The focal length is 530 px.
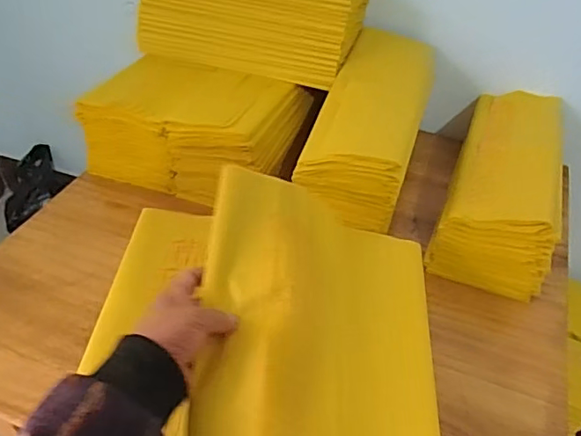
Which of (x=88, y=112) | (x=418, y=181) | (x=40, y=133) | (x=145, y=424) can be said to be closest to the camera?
(x=145, y=424)

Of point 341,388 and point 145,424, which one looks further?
point 341,388

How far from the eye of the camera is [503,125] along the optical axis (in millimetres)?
712

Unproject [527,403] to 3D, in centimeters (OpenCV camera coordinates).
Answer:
(23.5, 18.4, 52.5)

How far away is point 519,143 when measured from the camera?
0.676m

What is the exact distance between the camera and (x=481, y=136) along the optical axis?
0.713 metres

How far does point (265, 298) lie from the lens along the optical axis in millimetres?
450

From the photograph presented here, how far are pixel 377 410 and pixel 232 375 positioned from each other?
0.119 metres

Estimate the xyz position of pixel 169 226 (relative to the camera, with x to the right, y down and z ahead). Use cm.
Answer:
(-13.8, 1.0, 60.4)

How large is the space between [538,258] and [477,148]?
0.177 m

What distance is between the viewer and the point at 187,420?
389mm

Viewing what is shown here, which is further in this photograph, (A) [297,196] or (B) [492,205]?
(B) [492,205]

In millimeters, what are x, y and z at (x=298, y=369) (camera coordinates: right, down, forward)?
(7, 120, 417)

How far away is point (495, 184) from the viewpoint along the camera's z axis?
61.9 cm

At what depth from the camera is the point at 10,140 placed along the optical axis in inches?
49.89

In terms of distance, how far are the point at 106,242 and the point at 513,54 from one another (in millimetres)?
1187

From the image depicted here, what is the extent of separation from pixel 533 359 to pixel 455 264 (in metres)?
0.132

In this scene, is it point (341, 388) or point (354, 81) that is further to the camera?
point (354, 81)

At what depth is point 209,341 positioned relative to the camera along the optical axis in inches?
16.98

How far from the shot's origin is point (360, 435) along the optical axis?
0.404 m

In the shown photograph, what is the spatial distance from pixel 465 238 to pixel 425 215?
0.116 meters

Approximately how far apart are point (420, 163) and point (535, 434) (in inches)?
16.41

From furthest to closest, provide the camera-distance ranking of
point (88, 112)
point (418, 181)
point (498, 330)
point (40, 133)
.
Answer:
point (40, 133)
point (418, 181)
point (88, 112)
point (498, 330)
